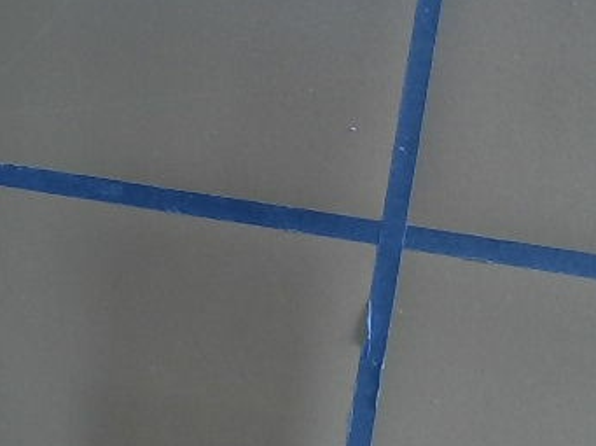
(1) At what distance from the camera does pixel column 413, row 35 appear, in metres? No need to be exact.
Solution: 0.34 m, roughly.
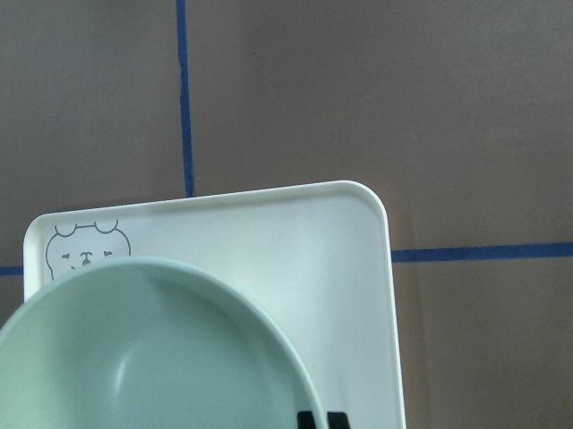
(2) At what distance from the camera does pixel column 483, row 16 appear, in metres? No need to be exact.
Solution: 0.31 m, roughly.
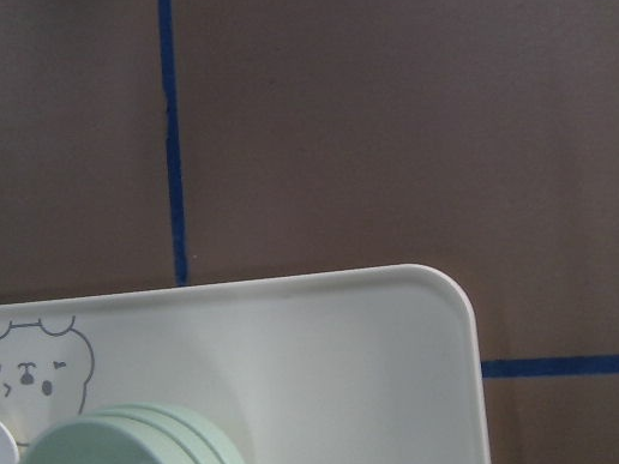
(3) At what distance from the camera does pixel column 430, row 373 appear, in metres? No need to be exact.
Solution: 0.32 m, roughly.
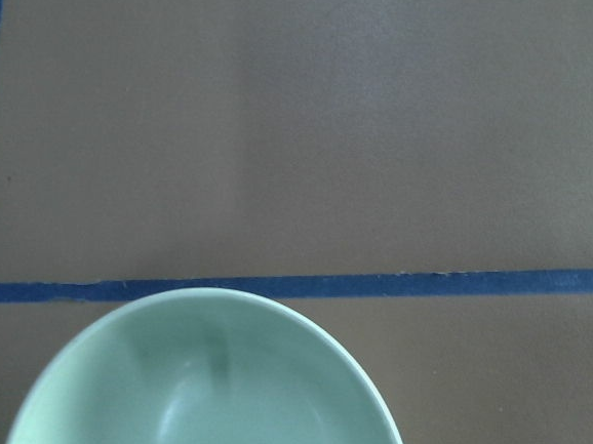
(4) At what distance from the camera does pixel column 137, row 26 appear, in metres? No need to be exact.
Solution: 0.25 m, roughly.
